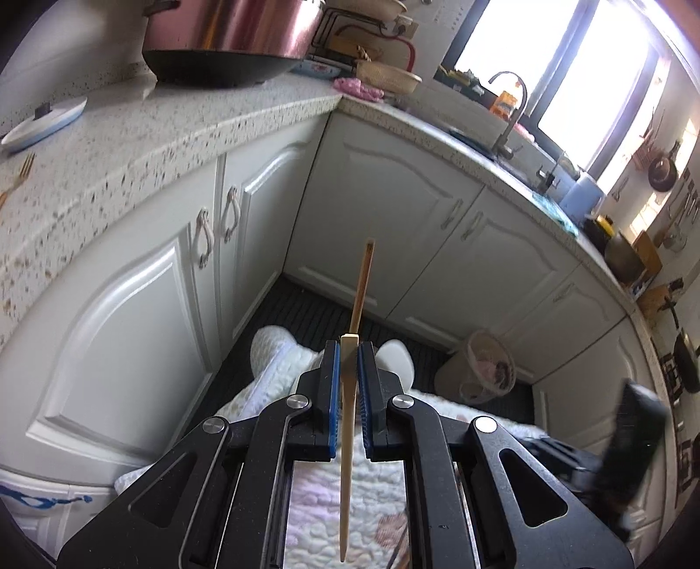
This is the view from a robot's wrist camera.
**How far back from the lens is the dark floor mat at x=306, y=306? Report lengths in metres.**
1.042

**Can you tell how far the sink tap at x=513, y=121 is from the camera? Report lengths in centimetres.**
77.6

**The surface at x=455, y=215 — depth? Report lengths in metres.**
0.707

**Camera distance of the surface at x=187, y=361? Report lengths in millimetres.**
458

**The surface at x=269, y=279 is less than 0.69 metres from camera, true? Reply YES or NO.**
NO

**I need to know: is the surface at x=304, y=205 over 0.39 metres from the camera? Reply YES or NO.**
YES

